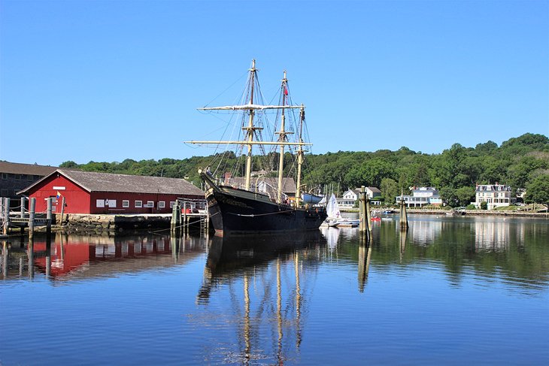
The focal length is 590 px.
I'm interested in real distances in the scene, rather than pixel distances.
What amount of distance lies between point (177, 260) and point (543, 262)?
22.6 metres

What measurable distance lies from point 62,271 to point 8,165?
1737 inches

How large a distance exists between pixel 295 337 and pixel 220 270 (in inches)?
530

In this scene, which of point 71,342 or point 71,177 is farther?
point 71,177

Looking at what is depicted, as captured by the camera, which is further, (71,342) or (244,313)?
(244,313)

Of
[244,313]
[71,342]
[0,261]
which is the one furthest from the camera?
[0,261]

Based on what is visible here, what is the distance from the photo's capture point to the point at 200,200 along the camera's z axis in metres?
68.9

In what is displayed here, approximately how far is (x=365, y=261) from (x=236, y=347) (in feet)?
70.3

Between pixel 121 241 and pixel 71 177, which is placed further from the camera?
pixel 71 177

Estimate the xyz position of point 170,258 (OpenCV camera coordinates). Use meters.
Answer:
(-6.21, 4.48, 35.12)

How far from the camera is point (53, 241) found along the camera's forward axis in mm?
42125

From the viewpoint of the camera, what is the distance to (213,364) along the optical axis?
46.9 ft

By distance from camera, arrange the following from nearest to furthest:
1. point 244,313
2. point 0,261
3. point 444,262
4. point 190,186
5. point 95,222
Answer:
point 244,313
point 0,261
point 444,262
point 95,222
point 190,186

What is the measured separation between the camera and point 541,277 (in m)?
30.0

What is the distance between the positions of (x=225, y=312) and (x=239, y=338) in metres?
3.53

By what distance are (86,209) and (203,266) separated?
27.4 metres

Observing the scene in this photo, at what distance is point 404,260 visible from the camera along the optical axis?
121ft

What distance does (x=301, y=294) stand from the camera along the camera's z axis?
23.9 meters

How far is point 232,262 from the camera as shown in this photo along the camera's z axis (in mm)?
33375

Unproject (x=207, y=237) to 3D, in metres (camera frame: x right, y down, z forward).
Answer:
(-5.86, 4.78, 51.34)

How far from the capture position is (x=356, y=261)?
3628 centimetres

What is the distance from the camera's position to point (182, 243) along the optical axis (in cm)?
4541

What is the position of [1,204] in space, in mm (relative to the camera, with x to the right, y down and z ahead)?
(-20113, 1605, 43375)
